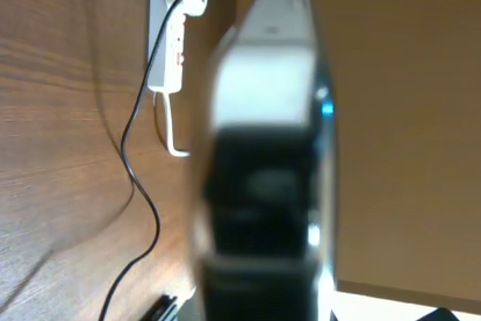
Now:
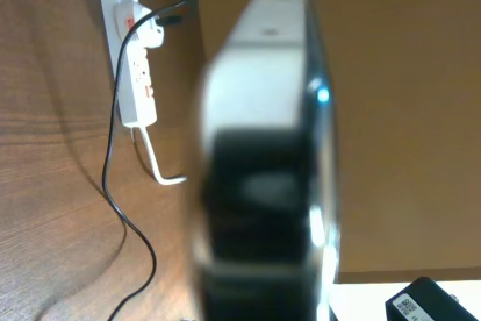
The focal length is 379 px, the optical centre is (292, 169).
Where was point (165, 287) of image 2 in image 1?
[155, 257]
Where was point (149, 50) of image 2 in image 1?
[188, 17]
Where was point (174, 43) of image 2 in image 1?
[215, 15]
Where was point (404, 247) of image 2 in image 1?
[393, 265]
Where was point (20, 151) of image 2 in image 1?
[48, 92]
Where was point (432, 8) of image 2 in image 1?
[470, 36]
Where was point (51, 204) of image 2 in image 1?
[67, 151]
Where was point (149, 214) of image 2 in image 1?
[154, 182]
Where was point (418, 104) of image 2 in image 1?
[437, 127]
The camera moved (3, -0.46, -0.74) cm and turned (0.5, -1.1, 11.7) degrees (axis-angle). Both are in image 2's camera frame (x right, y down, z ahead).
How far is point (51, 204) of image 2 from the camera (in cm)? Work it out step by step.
Match in image 1: (67, 151)
Lens distortion: small
Without the rotation = (67, 151) rotated by (-0.5, 1.1, -11.7) degrees = (78, 199)
Disparity in x = 78 - 51 = 27 px
Pixels from centre = 78 - 292 = -214 px
Depth = (focal length * move right - pixels from centre * move ahead) / disparity = (379 * 3 - (-214) * (-0.74)) / 27 = (1137 - 158.36) / 27 = 978.64 / 27 = 36.2 cm
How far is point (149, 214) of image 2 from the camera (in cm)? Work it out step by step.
Match in image 1: (154, 182)
Lens distortion: small
Without the rotation = (154, 182) rotated by (-0.5, 1.1, -11.7) degrees = (168, 212)
Disparity in x = 168 - 149 = 19 px
Pixels from centre = 168 - 292 = -124 px
Depth = (focal length * move right - pixels from centre * move ahead) / disparity = (379 * 3 - (-124) * (-0.74)) / 19 = (1137 - 91.76) / 19 = 1045.24 / 19 = 55.0 cm
